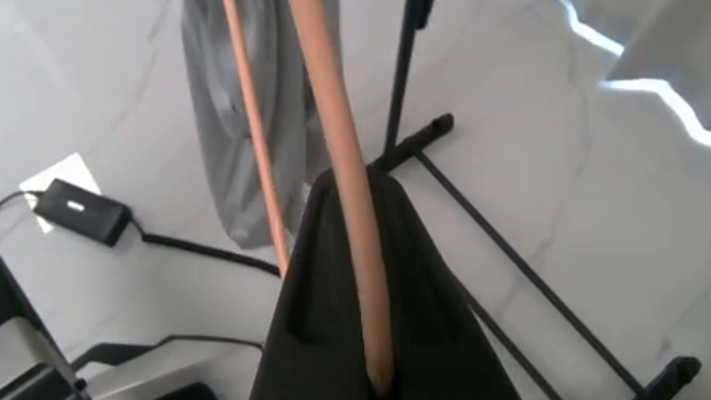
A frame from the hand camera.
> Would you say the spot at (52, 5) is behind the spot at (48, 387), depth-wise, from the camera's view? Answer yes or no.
yes
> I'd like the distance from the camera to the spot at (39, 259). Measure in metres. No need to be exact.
I'd say 1.1m.
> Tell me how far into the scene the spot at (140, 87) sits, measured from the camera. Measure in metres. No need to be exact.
That's 1.4m.
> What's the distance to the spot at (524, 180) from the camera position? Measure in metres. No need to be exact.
Roughly 1.3m.
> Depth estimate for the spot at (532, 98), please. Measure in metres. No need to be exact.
That's 1.4m.
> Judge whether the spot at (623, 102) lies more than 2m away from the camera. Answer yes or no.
no
